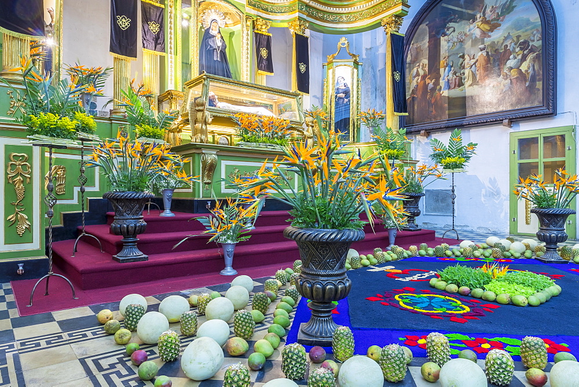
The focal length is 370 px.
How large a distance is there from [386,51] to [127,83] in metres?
7.16

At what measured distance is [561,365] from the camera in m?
1.60

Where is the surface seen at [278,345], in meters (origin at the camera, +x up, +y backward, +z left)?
(-0.86, -2.11, 0.06)

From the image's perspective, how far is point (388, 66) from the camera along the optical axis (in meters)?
10.7

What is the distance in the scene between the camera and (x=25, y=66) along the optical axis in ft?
9.85

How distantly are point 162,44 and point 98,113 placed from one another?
2055mm

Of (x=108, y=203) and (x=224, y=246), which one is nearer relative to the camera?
(x=224, y=246)

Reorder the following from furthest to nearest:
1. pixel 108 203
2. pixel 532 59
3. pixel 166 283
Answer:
pixel 532 59
pixel 108 203
pixel 166 283

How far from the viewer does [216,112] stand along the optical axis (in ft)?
22.5

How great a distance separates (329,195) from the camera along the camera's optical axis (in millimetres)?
2266

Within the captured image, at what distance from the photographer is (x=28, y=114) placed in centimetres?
321

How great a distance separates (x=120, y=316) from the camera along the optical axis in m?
2.68

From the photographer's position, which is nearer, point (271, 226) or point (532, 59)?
point (271, 226)

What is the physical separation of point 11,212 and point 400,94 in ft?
30.5

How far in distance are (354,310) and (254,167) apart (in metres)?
3.64

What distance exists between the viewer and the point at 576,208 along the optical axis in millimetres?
7750

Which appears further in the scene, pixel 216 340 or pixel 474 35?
pixel 474 35

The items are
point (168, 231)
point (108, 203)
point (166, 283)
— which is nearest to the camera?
point (166, 283)

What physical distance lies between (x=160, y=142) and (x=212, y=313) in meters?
3.68

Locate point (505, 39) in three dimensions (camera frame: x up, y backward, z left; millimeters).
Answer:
(3664, -8930, -5154)

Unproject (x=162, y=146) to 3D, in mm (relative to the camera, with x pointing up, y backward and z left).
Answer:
(536, -4312, 1463)

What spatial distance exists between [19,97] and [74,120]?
1.26 m

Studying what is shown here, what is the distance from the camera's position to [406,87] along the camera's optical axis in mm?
11102
